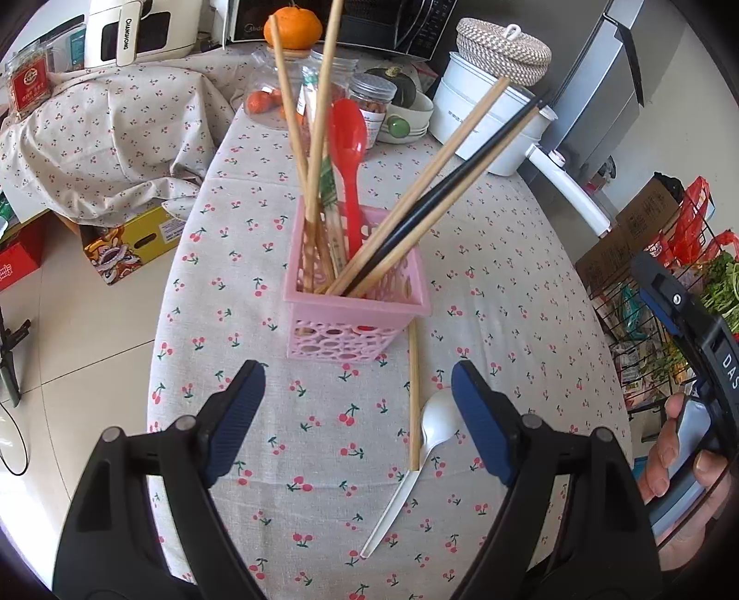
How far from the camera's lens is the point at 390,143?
42.3 centimetres

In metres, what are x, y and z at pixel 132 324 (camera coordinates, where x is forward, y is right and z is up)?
(0.452, -0.466, -0.071)

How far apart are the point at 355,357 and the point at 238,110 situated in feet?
1.50

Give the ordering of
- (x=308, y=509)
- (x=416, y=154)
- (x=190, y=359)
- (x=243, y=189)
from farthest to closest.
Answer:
(x=416, y=154) > (x=243, y=189) > (x=190, y=359) > (x=308, y=509)

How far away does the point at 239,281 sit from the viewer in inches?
9.25

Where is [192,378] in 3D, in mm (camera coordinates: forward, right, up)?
(181, -124, -66)

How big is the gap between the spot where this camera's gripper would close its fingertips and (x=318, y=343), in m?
0.06

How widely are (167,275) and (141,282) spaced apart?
2.72 inches

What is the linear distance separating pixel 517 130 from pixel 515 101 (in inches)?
12.72

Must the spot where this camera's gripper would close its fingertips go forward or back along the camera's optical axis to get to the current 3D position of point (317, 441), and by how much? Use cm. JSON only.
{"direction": "forward", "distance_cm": 5.4}

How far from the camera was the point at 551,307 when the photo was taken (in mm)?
330

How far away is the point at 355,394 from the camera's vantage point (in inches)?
8.33

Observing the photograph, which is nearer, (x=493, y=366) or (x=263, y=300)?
(x=263, y=300)

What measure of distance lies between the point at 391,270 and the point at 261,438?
15.1 cm

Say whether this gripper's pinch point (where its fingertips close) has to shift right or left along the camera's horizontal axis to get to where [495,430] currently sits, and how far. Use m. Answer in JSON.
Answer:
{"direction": "right", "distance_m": 0.042}

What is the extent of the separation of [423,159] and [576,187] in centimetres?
28.7

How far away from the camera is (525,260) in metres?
0.37

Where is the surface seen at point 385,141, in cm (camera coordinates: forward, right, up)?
(40.9, 4.5, 23.8)

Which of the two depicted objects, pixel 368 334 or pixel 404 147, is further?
pixel 404 147

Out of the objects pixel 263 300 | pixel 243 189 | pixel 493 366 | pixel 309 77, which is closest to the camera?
pixel 309 77

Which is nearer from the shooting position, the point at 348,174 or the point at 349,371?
the point at 348,174

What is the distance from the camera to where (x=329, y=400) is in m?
0.20

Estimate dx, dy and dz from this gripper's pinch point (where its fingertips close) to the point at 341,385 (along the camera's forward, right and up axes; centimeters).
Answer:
(8.2, -1.2, -3.9)

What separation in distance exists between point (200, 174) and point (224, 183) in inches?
10.90

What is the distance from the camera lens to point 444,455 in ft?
0.65

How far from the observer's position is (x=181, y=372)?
0.18 meters

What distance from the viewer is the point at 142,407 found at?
38.7 centimetres
